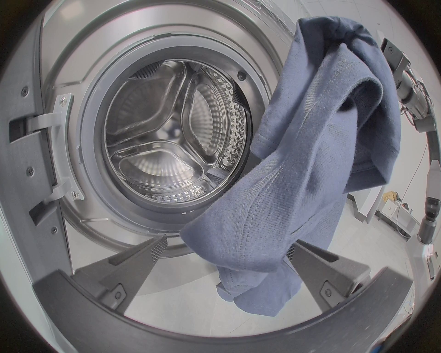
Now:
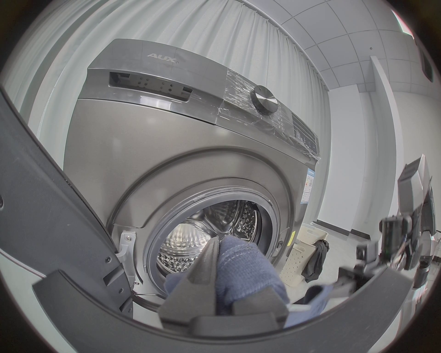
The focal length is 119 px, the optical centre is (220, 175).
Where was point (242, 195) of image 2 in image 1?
[224, 49]
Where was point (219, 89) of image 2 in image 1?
out of view
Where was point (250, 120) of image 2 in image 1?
out of view
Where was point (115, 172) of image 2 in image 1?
out of view
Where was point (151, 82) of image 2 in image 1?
out of view
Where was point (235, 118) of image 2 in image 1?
out of view
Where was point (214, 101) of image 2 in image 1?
out of view
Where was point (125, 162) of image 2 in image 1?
out of view
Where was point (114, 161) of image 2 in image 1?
out of view
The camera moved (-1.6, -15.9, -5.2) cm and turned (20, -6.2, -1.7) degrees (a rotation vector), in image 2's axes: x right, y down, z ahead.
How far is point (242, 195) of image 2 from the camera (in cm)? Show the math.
Same point in image 1: (224, 49)
Lens distortion: too large to triangulate
Depth by eye ≈ 21.6 cm
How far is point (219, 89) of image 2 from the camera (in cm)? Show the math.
Same point in image 1: out of view, so can't triangulate
Depth by eye ≈ 15.6 cm
